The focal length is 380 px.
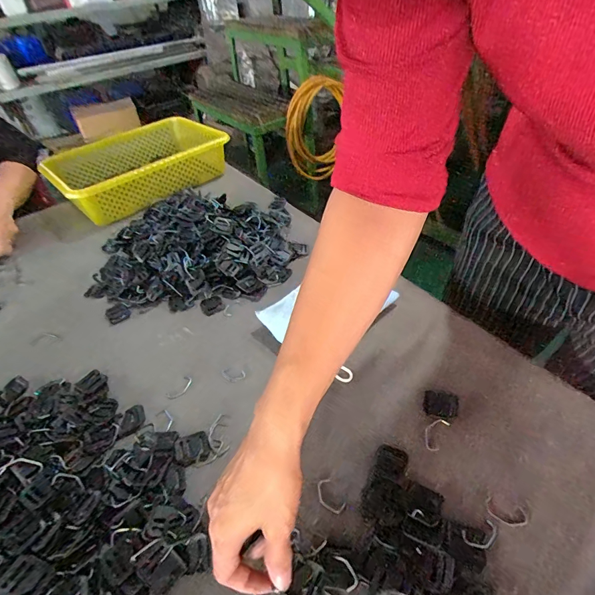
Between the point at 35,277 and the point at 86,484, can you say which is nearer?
the point at 86,484

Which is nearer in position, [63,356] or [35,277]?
[63,356]

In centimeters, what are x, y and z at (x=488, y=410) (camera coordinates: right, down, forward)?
(20.4, 12.1, 40.8)

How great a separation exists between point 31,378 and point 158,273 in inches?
8.45

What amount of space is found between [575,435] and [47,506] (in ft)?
1.660

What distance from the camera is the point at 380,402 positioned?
417mm

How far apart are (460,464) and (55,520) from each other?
373 mm

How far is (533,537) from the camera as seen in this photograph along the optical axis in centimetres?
31.7

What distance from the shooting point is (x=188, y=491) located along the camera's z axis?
36.5 cm

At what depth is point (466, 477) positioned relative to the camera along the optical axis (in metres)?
0.355

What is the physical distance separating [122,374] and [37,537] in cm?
18.5

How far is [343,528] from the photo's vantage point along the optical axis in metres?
0.331

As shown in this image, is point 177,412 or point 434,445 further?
point 177,412

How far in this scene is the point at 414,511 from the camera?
0.329m

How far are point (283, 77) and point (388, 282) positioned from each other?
217.6 cm

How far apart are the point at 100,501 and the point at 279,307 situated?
278mm

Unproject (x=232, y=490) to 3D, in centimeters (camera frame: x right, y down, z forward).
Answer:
(-4.6, 13.7, 27.1)

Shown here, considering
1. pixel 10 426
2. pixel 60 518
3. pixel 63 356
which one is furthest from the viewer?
pixel 63 356

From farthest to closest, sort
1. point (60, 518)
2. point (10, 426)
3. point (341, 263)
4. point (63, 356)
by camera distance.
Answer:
point (63, 356), point (10, 426), point (60, 518), point (341, 263)

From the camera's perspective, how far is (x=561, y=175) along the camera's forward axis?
0.335 m

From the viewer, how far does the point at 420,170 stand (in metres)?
0.288

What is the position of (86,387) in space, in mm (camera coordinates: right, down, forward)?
(-258, 110, 467)

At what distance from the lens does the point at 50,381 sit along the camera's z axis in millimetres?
477
